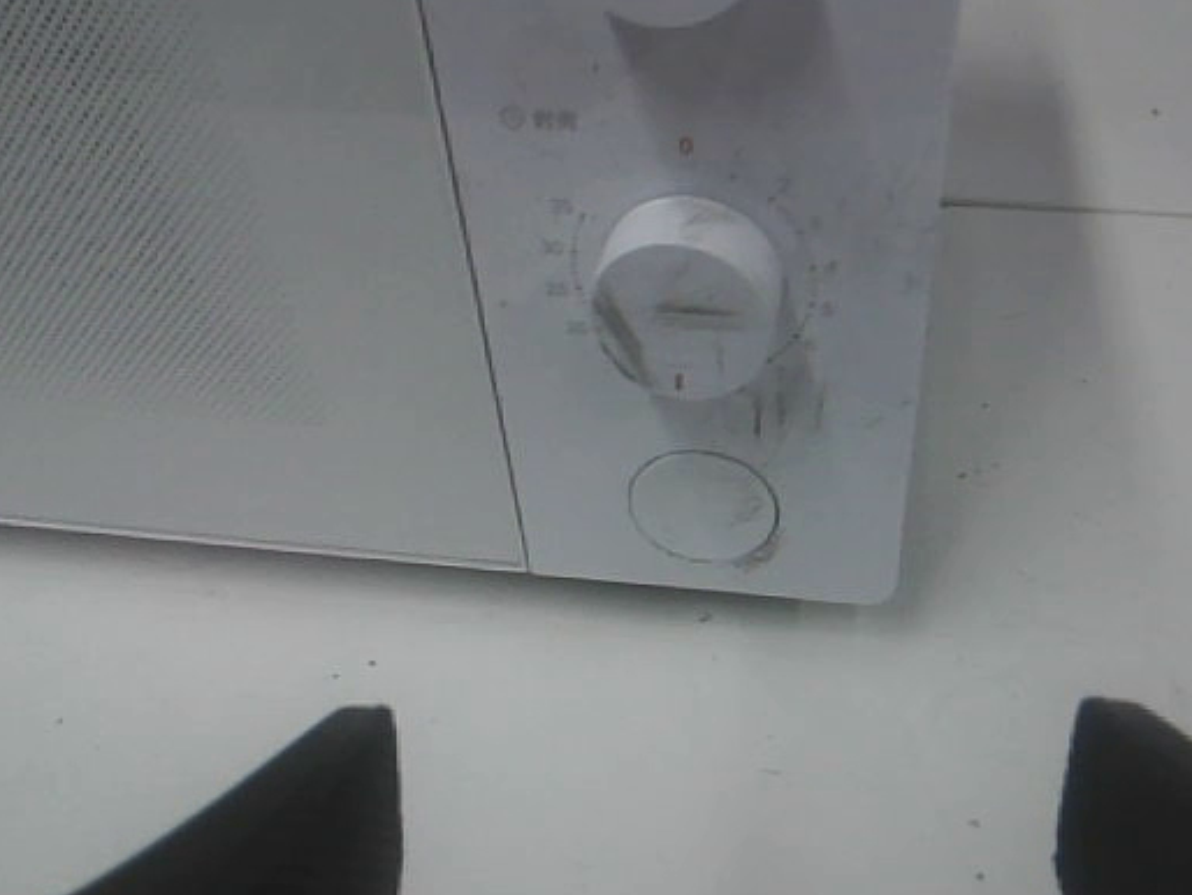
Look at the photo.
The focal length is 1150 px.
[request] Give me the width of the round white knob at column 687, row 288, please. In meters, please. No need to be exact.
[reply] I'd say 0.04 m.
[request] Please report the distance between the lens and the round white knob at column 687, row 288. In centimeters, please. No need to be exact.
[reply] Somewhere near 21 cm.
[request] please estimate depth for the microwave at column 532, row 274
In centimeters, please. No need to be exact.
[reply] Estimated at 24 cm.
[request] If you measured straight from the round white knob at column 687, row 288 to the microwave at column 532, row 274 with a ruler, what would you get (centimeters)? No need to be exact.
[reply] Straight line: 4 cm.
